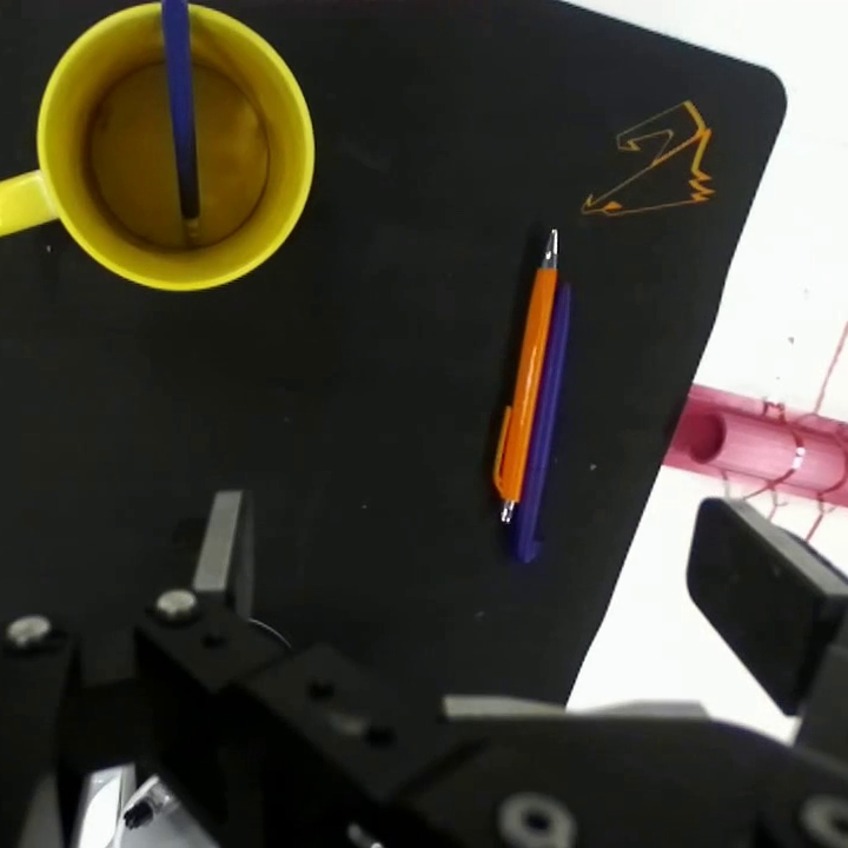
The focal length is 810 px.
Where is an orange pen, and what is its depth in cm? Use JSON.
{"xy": [508, 469], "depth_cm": 38.5}
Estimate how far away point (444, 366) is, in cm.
37.5
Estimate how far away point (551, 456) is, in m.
0.397
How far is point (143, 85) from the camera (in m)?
0.312
